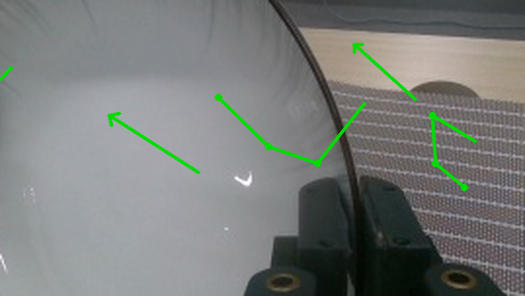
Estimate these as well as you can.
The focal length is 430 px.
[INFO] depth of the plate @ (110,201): 17.3cm
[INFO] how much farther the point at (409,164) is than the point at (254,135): 11.2cm
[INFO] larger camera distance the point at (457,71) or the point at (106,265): the point at (457,71)
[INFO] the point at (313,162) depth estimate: 12.1cm
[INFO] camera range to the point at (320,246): 7.5cm
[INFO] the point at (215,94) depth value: 14.1cm
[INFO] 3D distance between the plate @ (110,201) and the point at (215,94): 6.7cm
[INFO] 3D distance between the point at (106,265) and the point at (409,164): 17.2cm
